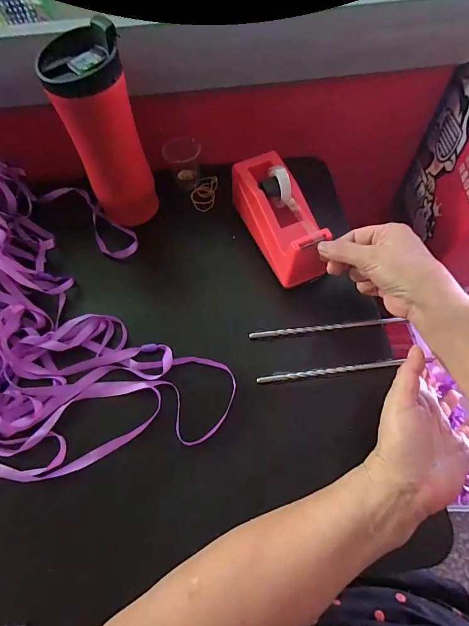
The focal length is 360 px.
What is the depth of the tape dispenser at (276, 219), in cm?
40.6
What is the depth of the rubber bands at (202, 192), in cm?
49.5
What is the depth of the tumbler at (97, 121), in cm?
39.6
